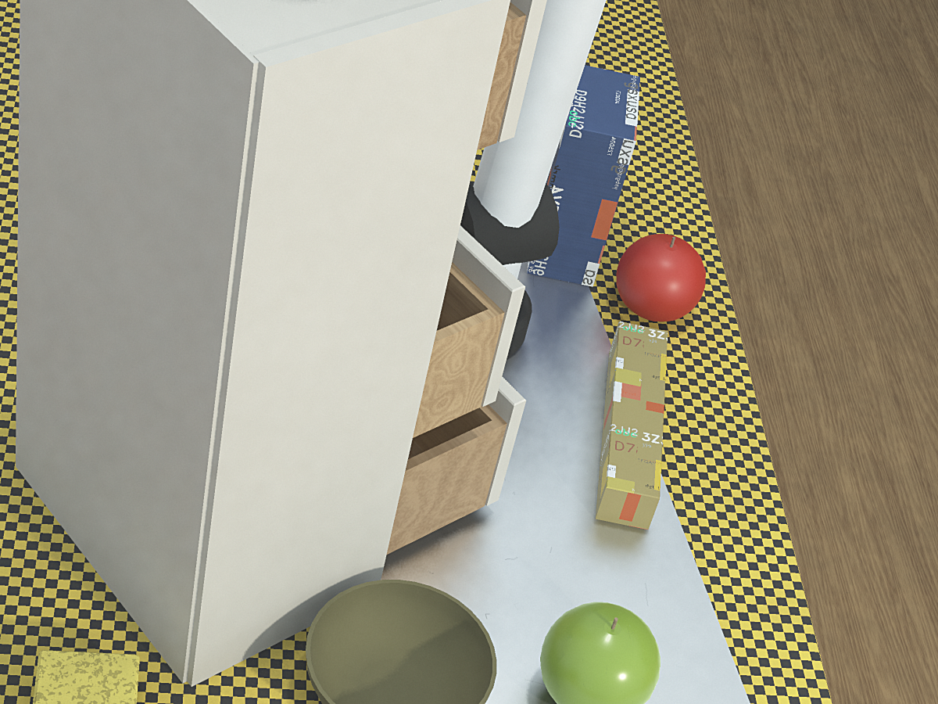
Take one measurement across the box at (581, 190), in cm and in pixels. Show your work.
True size: about 19.0 cm
Opposite edges: (556, 278), (617, 72)
Apparent size = sqrt((617 - 556)^2 + (278 - 72)^2) = 215 px
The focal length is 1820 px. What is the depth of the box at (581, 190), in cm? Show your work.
Distance = focal length * true size / apparent size = 1820 * 19.0 / 215 = 160.8 cm
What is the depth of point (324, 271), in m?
1.045
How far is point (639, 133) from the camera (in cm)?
182.6
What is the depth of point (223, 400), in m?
1.067
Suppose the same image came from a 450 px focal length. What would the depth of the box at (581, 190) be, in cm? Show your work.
Distance = focal length * true size / apparent size = 450 * 19.0 / 215 = 39.8 cm
